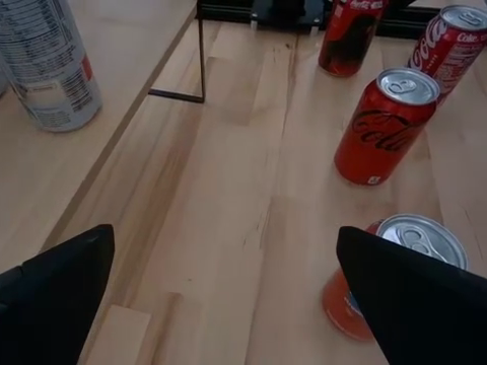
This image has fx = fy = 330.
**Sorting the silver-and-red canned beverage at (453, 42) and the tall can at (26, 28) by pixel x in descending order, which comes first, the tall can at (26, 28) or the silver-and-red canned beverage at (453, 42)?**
the silver-and-red canned beverage

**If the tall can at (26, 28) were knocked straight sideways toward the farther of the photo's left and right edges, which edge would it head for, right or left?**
right

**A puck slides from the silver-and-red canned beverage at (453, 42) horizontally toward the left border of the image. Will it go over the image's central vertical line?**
yes

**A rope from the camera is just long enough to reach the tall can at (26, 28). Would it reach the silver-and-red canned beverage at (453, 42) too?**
no

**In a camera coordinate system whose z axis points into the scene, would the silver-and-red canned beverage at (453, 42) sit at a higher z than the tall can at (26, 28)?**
yes

